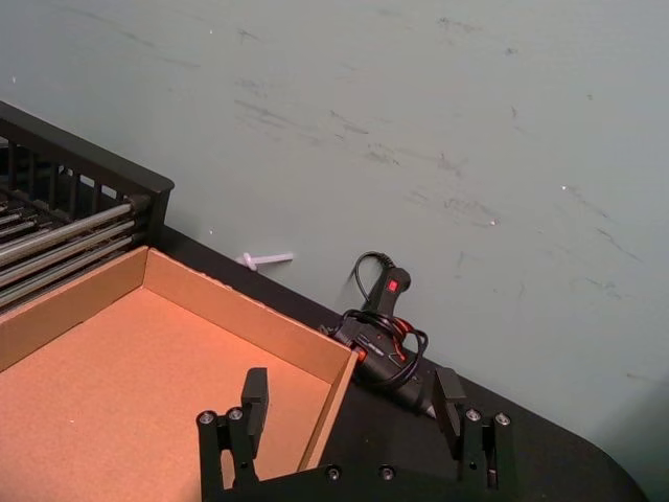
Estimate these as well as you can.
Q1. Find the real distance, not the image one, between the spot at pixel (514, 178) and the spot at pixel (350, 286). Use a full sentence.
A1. The vector from the spot at pixel (514, 178) to the spot at pixel (350, 286) has a length of 187 mm.

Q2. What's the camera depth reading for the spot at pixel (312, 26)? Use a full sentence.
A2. The camera is separated from the spot at pixel (312, 26) by 356 mm.

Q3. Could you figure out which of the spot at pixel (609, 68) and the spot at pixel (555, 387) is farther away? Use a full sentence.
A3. Measured from the camera, the farther of the spot at pixel (609, 68) and the spot at pixel (555, 387) is the spot at pixel (555, 387).

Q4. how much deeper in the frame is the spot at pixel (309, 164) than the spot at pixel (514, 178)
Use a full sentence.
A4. Seen from the camera, the spot at pixel (309, 164) lies further off than the spot at pixel (514, 178) by about 53 mm.

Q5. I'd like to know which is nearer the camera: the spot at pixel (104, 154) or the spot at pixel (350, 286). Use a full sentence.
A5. Between the spot at pixel (104, 154) and the spot at pixel (350, 286), the lens is nearest to the spot at pixel (104, 154).

